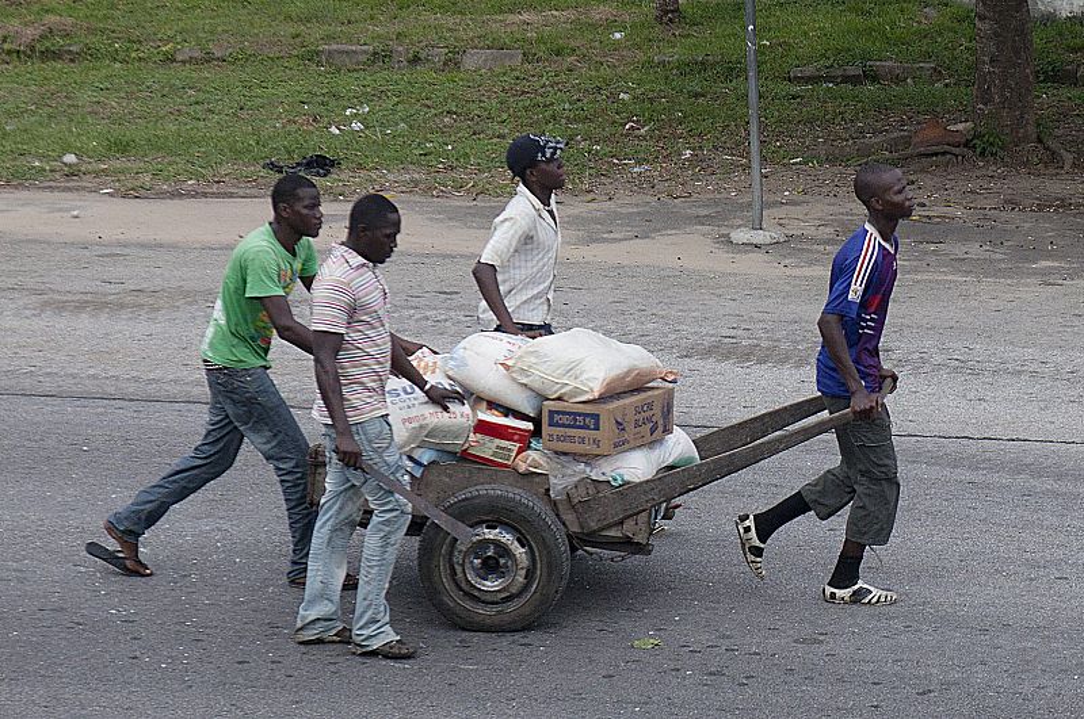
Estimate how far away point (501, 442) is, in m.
11.01
